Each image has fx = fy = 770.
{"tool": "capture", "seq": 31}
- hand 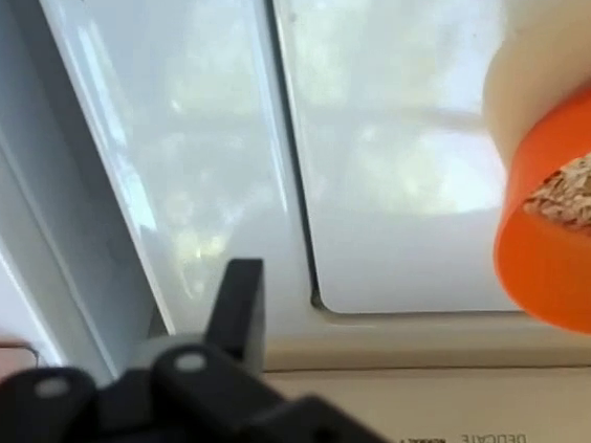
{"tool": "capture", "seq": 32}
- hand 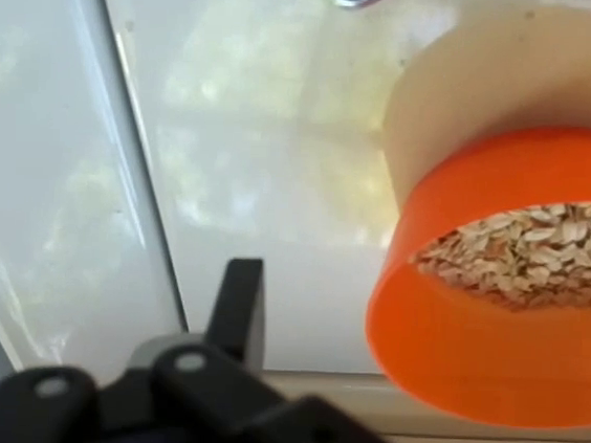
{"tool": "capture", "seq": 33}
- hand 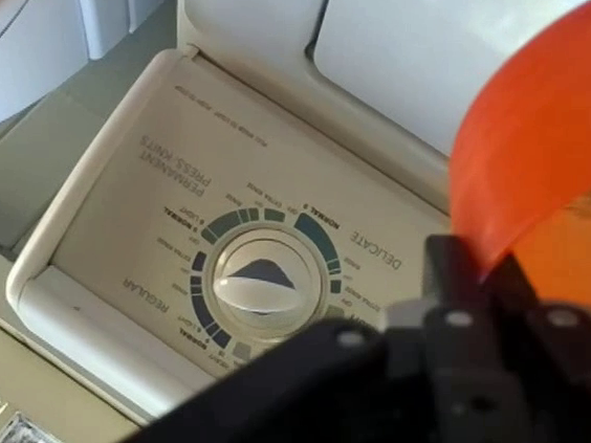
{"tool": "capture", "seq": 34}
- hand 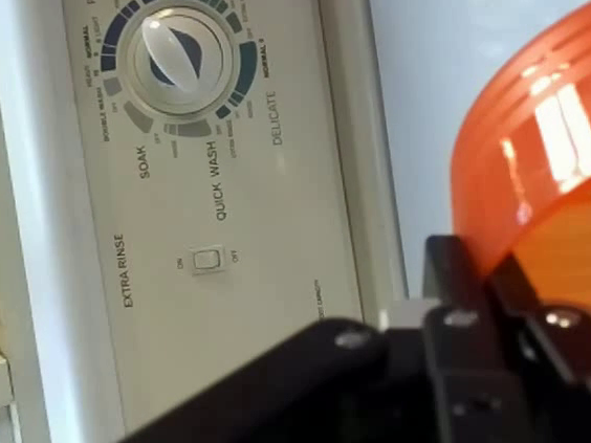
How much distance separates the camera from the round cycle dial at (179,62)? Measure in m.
0.423
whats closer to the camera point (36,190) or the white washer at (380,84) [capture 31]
white washer at (380,84)
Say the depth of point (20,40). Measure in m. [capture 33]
0.494
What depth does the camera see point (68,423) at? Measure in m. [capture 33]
0.671
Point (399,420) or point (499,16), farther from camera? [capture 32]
point (399,420)
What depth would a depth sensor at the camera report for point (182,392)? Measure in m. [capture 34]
0.461
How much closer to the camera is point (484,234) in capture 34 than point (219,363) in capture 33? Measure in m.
0.302
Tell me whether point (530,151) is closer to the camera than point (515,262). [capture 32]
yes
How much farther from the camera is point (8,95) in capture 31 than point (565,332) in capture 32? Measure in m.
0.100
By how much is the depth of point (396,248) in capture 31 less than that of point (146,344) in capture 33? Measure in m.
0.078
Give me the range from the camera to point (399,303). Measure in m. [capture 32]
0.266
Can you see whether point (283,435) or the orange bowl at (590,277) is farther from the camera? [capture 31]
orange bowl at (590,277)
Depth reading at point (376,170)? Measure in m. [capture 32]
0.262
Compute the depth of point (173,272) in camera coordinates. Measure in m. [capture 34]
0.459
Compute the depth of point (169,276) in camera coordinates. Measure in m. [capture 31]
0.395
